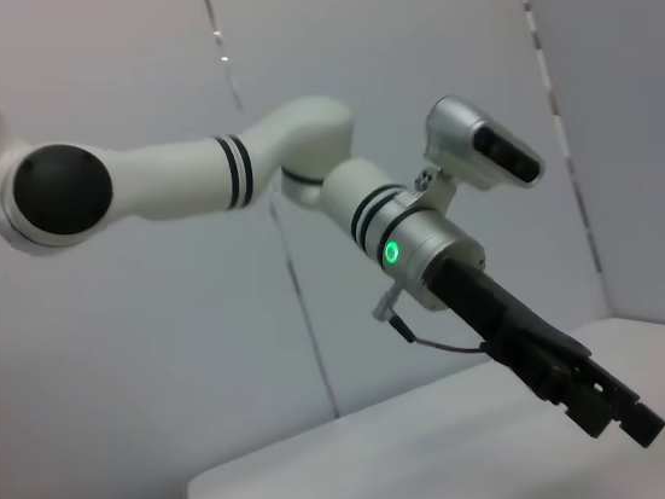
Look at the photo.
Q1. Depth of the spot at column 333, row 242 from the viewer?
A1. 94 centimetres.

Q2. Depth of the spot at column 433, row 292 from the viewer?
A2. 52 centimetres.

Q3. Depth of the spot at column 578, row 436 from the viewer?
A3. 66 centimetres.

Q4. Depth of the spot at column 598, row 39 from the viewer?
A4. 85 centimetres.

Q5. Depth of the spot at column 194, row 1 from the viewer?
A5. 88 centimetres.

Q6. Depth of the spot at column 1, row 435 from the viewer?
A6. 86 centimetres.

